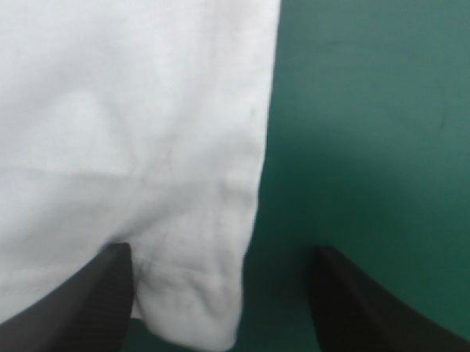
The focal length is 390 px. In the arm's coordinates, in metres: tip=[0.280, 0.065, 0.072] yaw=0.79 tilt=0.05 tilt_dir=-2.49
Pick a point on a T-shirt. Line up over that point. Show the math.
T-shirt: at (108, 119)
Going straight down, the gripper lands at: (221, 272)
Offset right in the picture ≈ -0.031 m
Offset up in the picture ≈ 0.050 m
Picture right, in the arm's axes = (cos(yaw), sin(yaw)) = (cos(0.79), sin(0.79)) = (0.704, 0.710)
Picture up, in the arm's axes = (-sin(yaw), cos(yaw)) = (-0.710, 0.704)
Move = offset right × picture right + offset up × picture up = -0.031 × (0.704, 0.710) + 0.050 × (-0.710, 0.704) = (-0.057, 0.013) m
Target = tip + move = (0.280, 0.065) + (-0.057, 0.013) = (0.223, 0.078) m
Distance to move = √((-0.057)² + 0.013²) = 0.058 m
Lined up before moving (within 0.02 m)? 0.058 ≥ 0.02, so no
